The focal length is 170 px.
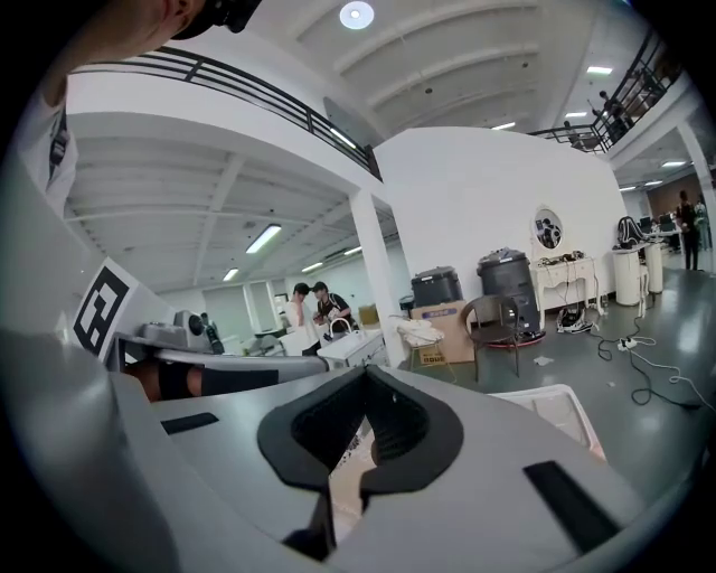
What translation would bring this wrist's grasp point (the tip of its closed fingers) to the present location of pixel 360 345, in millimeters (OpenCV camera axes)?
(-14, 576, 1612)

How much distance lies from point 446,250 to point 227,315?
18.675 ft

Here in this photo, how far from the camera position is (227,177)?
1.156 metres

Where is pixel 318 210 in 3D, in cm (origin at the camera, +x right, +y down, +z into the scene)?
(-74.7, -125.4, 265.4)

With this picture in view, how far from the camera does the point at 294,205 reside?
7.440 ft

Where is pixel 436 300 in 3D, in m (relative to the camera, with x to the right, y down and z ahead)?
(0.836, 0.169, 1.813)

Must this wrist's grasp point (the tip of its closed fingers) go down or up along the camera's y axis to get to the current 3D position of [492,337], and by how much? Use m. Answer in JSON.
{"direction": "down", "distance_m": 0.379}

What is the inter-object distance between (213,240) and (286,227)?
1.320 meters

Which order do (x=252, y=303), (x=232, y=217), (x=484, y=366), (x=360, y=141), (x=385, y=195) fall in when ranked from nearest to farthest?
1. (x=484, y=366)
2. (x=232, y=217)
3. (x=385, y=195)
4. (x=360, y=141)
5. (x=252, y=303)

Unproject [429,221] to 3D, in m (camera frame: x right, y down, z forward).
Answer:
(0.992, -0.966, 2.346)

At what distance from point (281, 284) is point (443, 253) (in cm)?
490.6

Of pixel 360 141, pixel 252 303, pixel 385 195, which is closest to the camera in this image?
pixel 385 195

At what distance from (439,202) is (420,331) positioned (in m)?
1.950

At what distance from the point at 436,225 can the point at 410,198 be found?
619 millimetres

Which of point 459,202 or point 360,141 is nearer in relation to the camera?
point 459,202

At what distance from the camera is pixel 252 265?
410.5 centimetres

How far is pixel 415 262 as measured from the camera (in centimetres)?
253.7

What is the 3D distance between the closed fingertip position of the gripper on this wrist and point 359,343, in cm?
170.1

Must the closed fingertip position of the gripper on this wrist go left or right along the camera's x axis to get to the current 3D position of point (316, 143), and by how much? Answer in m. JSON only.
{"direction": "left", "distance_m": 0.453}

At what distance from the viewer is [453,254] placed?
7.293ft

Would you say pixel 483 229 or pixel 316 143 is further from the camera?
pixel 483 229

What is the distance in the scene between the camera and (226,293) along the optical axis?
423.5 cm

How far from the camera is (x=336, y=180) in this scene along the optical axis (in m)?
1.654

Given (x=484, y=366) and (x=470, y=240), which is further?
(x=470, y=240)

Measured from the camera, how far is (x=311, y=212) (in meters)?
2.635

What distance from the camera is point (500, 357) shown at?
1356 mm

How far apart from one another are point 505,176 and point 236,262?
5.391 m
